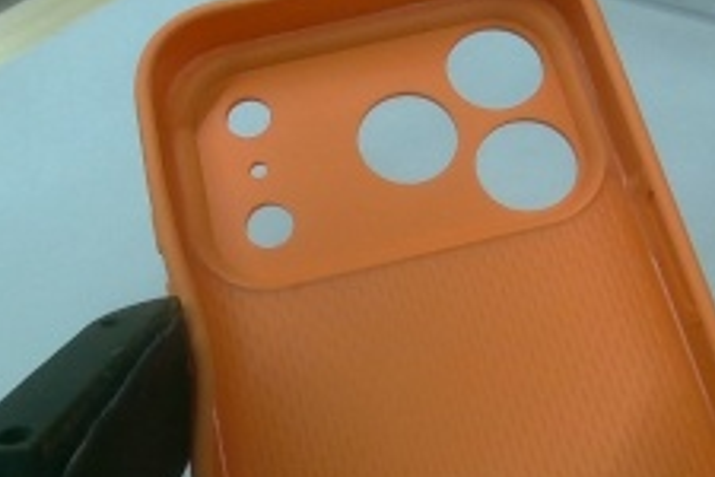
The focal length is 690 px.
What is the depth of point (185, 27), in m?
0.101
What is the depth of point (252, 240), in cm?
10.0
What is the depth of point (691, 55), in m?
0.268
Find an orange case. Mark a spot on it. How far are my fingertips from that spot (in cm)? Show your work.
Where the fingertips would meet: pixel (454, 338), depth ≈ 11.4 cm
Orange case: pixel (484, 475), depth ≈ 8.9 cm
Ahead = object depth − fingertip depth = 8.9 − 11.4 = -2.5 cm
Right of the fingertips ≈ 0.2 cm
Down from the fingertips ≈ 1.6 cm
Straight-line distance = √(ahead² + right² + down²) = √((-2.5)² + 0.2² + 1.6²) = 3.0 cm
